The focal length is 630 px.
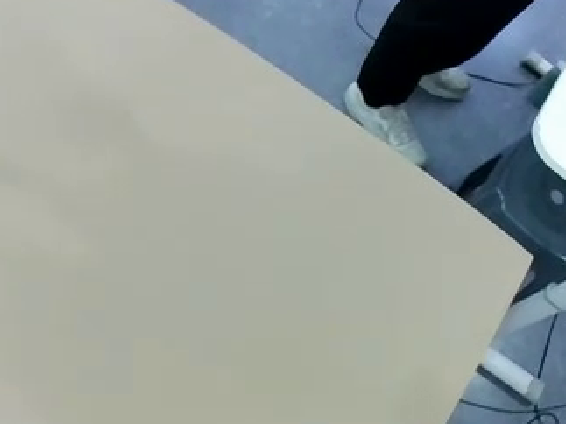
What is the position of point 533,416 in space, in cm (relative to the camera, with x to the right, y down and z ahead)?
(66.0, 52.9, 152.0)

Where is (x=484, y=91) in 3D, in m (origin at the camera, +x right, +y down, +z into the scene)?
(0.622, -0.388, 1.902)

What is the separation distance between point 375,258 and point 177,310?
0.208 m

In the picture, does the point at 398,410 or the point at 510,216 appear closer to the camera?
the point at 398,410

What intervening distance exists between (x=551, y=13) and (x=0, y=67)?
6.662 feet

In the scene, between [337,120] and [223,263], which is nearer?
[223,263]

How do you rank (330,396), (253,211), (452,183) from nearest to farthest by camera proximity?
(330,396)
(253,211)
(452,183)

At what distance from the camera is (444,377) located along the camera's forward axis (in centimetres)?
61.0

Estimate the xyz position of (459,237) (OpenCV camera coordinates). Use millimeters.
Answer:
(193, 26, 675)

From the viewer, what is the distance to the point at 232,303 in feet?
1.975

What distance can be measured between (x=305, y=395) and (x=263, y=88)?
13.24 inches

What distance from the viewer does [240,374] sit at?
1.895 feet

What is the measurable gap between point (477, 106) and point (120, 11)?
4.607ft

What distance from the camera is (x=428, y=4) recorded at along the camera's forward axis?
3.976ft

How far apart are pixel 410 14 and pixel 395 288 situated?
2.711 feet

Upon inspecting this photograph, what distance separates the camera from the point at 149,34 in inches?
27.78

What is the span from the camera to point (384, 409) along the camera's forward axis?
0.588m

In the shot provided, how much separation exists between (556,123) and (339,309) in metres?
0.399

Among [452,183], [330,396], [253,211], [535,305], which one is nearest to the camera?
[330,396]

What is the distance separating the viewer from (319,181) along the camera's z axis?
0.670m

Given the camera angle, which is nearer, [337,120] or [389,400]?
[389,400]

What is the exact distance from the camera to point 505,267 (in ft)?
2.204

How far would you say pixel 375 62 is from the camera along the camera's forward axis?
59.31 inches
